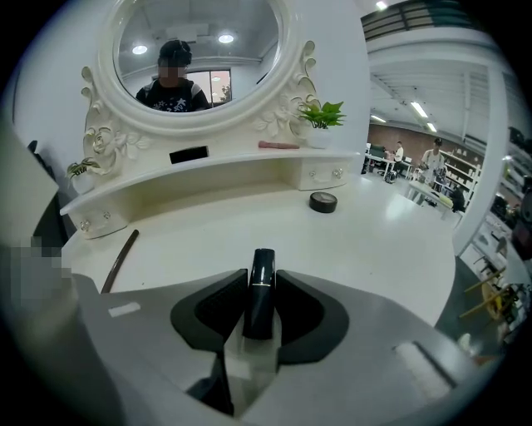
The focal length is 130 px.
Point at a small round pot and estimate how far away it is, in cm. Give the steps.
Position in the image: (323, 200)
Opposite edges: (309, 203), (337, 203)
Size in pixels = 337 - 309 = 28 px
Real size ≈ 4.7 cm
Depth = focal length · real size / size in pixels = 130 · 4.7 / 28 = 21.8 cm
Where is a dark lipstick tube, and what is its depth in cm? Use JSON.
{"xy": [262, 307], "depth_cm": 8.8}
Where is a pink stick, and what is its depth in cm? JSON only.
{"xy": [278, 145], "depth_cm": 23.8}
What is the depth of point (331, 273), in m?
0.112
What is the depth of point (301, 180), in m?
0.262
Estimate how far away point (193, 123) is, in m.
0.214
